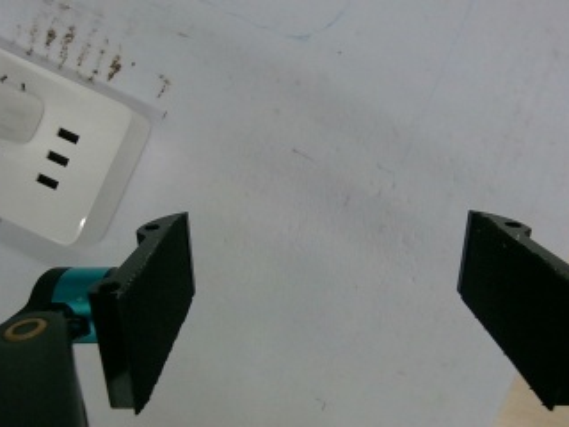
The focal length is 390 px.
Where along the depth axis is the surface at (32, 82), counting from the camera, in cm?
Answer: 21.4 centimeters
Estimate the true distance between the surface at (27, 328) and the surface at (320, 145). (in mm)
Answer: 198 millimeters
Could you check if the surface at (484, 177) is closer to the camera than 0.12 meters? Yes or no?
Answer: No
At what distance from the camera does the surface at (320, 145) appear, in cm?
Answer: 23.9 centimeters
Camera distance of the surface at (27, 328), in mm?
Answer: 62 millimeters
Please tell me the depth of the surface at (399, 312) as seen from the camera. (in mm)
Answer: 238 millimeters
